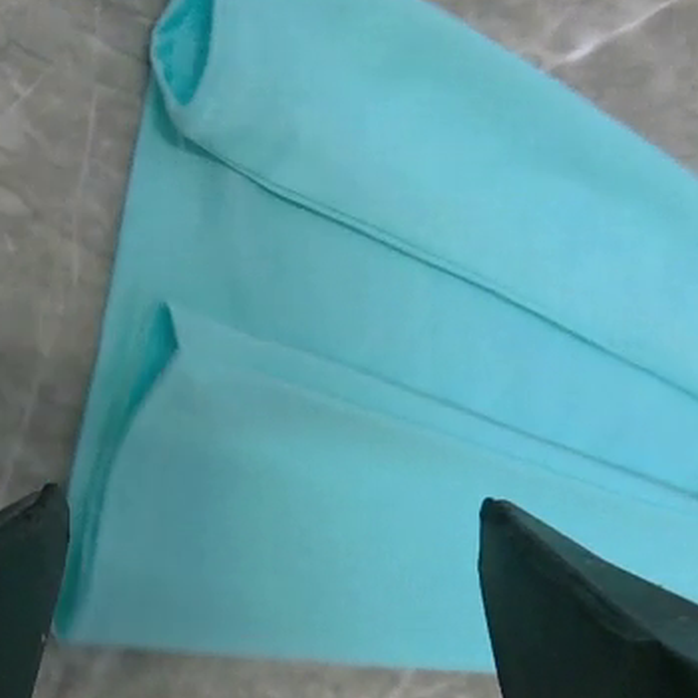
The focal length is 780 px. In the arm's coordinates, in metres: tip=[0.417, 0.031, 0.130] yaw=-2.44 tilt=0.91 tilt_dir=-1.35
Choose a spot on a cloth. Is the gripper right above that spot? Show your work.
Cloth: at (416, 291)
Where the gripper would land: (100, 441)
Gap right in the image ≈ 0.123 m
Gap up in the image ≈ 0.052 m
Image right, in the arm's axes = (cos(yaw), sin(yaw)) = (cos(-2.44), sin(-2.44)) = (-0.764, -0.645)
Image up, in the arm's axes = (-sin(yaw), cos(yaw)) = (0.645, -0.764)
Move = gap right * image right + gap up * image up = 0.123 * (-0.764, -0.645) + 0.052 * (0.645, -0.764) = (-0.060, -0.119) m
New position = tip + move = (0.417, 0.031) + (-0.060, -0.119) = (0.357, -0.088) m
Length of the move = sqrt((-0.060)^2 + (-0.119)^2) = 0.133 m
Lined up (within 0.02 m)? 0.133 >= 0.02, so no
